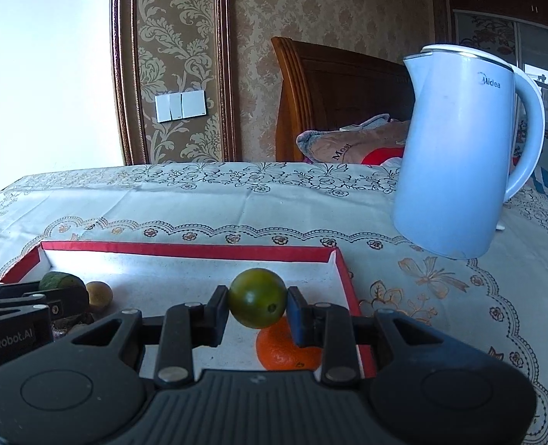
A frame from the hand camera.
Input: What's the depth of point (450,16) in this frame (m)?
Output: I'd estimate 2.209 meters.
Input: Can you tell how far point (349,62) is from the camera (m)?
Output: Its depth is about 1.266 meters.
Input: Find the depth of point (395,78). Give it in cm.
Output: The camera is 156.4 centimeters from point (395,78).
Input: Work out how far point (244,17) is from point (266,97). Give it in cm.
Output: The distance is about 36.0 centimeters.
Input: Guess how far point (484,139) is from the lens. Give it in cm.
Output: 23.4 centimeters.
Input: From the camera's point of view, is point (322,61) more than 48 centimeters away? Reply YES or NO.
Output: YES
